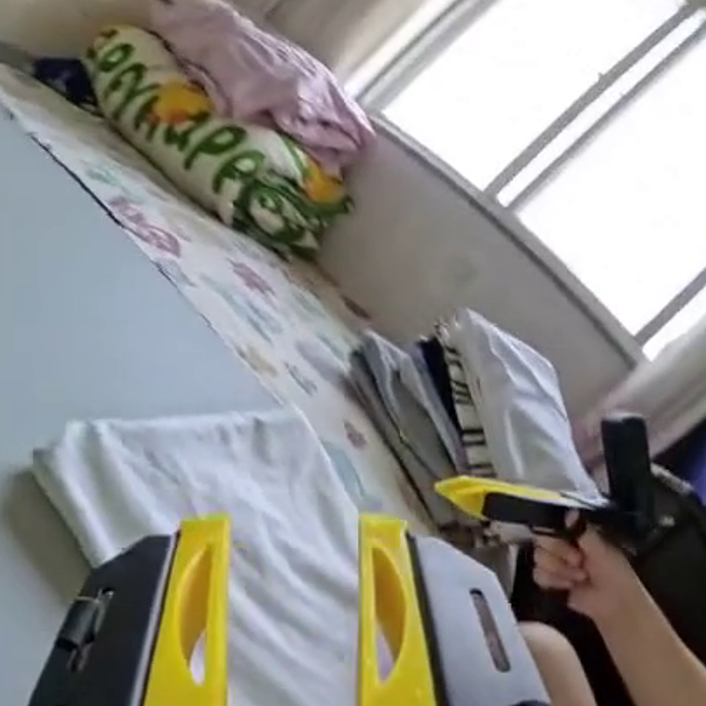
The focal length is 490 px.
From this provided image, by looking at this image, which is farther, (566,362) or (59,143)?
(566,362)

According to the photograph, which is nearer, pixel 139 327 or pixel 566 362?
pixel 139 327

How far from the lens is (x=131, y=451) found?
392 mm

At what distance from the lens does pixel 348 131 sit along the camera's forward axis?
188.5cm

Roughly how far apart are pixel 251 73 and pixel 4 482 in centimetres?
167.5

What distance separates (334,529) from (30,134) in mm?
1162

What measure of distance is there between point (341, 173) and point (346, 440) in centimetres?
154.1

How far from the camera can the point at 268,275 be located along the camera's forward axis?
1.45m

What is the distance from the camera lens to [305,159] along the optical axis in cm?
179.5

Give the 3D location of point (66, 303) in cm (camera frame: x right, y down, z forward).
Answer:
(-31.7, -7.4, 50.9)

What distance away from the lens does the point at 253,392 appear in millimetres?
663

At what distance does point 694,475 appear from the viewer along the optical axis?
1.20 metres

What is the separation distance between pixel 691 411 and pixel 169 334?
152.8 centimetres

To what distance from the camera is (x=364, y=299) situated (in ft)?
6.90

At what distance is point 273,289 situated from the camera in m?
1.35

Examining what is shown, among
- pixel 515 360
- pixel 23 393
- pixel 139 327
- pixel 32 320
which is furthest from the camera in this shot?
pixel 515 360

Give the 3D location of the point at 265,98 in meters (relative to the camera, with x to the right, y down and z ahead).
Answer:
(-0.264, -0.872, 1.587)

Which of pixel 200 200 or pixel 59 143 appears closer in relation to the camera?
pixel 59 143

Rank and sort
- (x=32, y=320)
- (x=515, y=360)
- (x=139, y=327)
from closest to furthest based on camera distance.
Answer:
(x=32, y=320), (x=139, y=327), (x=515, y=360)

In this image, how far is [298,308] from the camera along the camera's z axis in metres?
1.37

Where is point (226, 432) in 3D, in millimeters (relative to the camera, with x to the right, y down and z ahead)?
(-139, 83, 526)

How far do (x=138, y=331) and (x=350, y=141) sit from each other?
160.4cm

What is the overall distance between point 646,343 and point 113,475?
2.11 m
